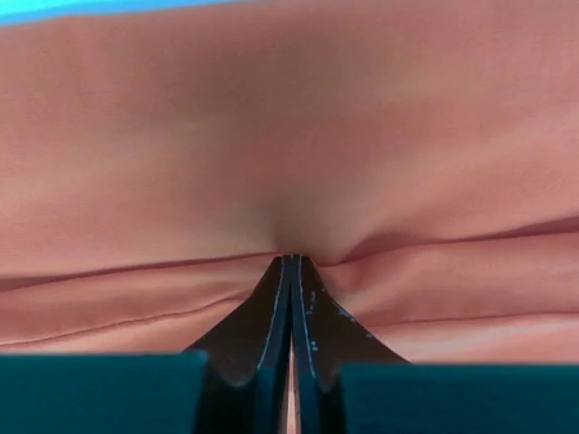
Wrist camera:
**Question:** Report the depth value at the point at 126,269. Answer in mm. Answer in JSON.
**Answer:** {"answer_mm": 160}

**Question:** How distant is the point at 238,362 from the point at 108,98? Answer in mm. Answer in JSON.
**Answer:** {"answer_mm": 76}

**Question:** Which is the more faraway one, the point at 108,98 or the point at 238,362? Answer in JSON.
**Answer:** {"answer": "point at 108,98"}

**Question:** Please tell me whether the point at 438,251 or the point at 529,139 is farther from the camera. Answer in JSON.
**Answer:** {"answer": "point at 438,251"}

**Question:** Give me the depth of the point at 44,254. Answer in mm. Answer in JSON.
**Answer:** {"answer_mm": 154}

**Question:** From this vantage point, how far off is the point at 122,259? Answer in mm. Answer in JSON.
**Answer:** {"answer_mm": 157}

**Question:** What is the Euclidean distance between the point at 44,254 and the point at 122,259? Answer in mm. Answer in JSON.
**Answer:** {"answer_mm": 24}

